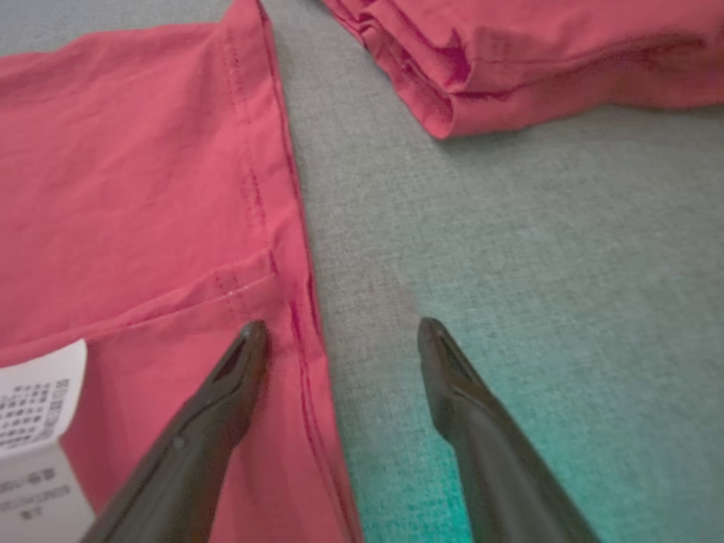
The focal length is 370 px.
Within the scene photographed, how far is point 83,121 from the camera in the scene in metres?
0.145

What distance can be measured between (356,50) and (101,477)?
181 millimetres

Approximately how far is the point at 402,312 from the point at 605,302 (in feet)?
0.197

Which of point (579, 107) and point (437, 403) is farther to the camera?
point (579, 107)

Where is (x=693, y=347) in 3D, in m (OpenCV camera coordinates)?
(0.094, 0.022, 0.107)

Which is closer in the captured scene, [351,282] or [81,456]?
[81,456]

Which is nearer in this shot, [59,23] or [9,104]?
[9,104]

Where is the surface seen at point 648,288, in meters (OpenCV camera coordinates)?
(0.086, 0.005, 0.115)

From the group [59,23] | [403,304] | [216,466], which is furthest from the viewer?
[59,23]

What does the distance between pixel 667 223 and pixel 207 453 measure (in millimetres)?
151

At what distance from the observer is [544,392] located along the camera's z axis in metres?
0.100

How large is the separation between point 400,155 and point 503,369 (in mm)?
81

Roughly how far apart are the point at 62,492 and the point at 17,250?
8.8 cm

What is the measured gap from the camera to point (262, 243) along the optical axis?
11.6 cm

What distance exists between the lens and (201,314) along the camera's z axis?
0.102 metres

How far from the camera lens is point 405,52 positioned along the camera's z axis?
151 mm

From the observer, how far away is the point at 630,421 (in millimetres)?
97

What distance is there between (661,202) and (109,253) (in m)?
0.184

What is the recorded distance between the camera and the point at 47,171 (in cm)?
13.2

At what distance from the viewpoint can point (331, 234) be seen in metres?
0.121

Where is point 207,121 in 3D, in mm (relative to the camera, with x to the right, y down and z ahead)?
(-60, -58, 144)

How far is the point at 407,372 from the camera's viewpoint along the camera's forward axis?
0.332 feet

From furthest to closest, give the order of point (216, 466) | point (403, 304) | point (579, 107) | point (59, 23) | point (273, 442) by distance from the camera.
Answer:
point (59, 23) > point (579, 107) > point (403, 304) > point (273, 442) > point (216, 466)
